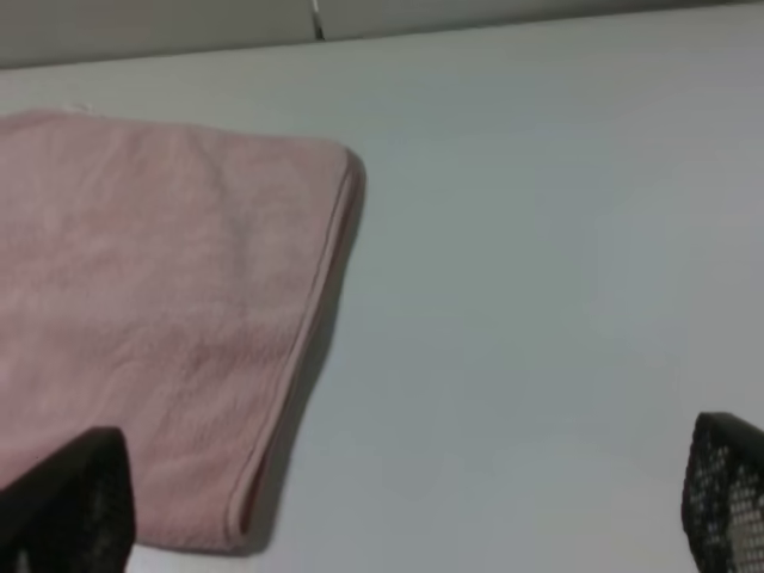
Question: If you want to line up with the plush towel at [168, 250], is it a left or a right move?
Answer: Looks like left.

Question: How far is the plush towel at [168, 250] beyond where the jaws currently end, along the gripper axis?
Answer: 36.9 centimetres from the fingertips.

